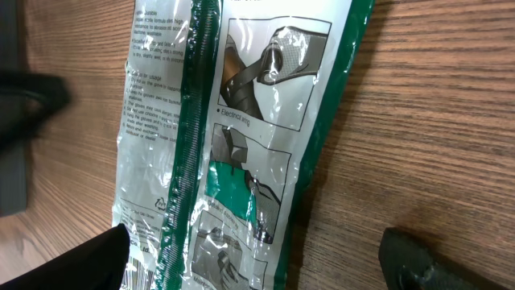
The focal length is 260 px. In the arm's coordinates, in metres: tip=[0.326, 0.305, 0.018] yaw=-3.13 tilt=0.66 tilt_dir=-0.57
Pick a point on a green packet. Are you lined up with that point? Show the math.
Green packet: pixel (272, 48)
Where the gripper would land, going straight down: (270, 229)
Offset right in the image ≈ 0.000 m
Offset up in the image ≈ 0.071 m
Image right, in the arm's axes = (cos(yaw), sin(yaw)) = (cos(-3.13), sin(-3.13)) = (-1.000, -0.012)
Image up, in the arm's axes = (-sin(yaw), cos(yaw)) = (0.012, -1.000)
Move = offset right × image right + offset up × image up = 0.000 × (-1.000, -0.012) + 0.071 × (0.012, -1.000) = (0.001, -0.071) m
Target = tip + move = (0.326, 0.305) + (0.001, -0.071) = (0.327, 0.234) m
Distance to move = √(0.001² + (-0.071)²) = 0.071 m
Lined up (within 0.02 m)? 0.071 ≥ 0.02, so no
